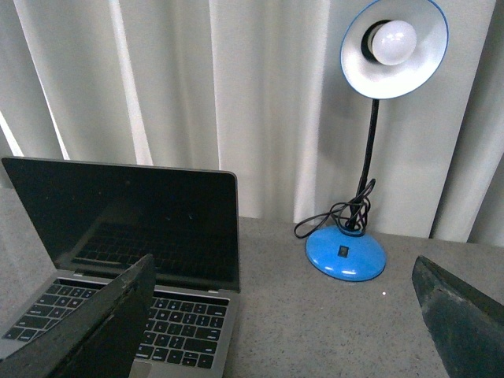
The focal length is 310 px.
> How much does the wrist need to advance for the fingertips to be even with the blue desk lamp? Reply in plain English.
12.9 inches ahead.
> Tell me how to nudge the arm so it's aiming right at the blue desk lamp. Reply in plain English.
6.2 inches to the right and 1.5 inches up in the gripper frame.
> Distance, please: fingertips to the laptop lid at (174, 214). Reply in plain English.
About 12.5 inches from the laptop lid.
